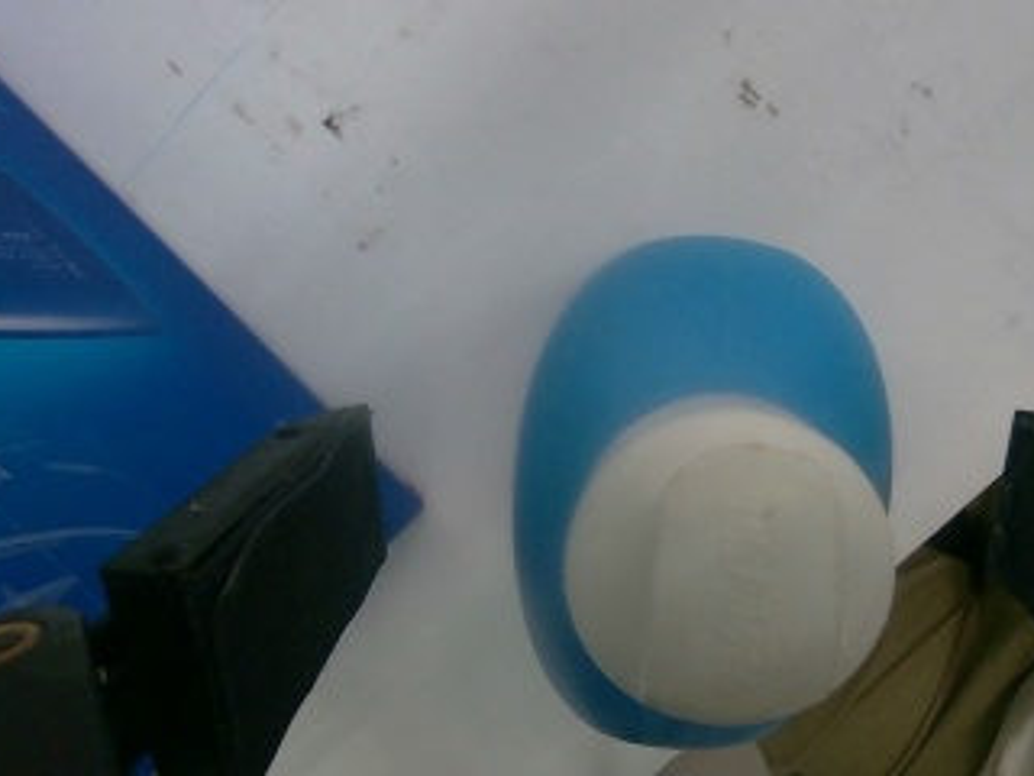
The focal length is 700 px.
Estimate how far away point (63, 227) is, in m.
0.207
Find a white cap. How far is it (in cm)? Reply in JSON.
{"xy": [731, 544], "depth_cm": 5.9}
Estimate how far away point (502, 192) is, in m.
0.247
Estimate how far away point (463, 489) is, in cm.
26.3
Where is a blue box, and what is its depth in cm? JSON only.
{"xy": [108, 386], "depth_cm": 17.4}
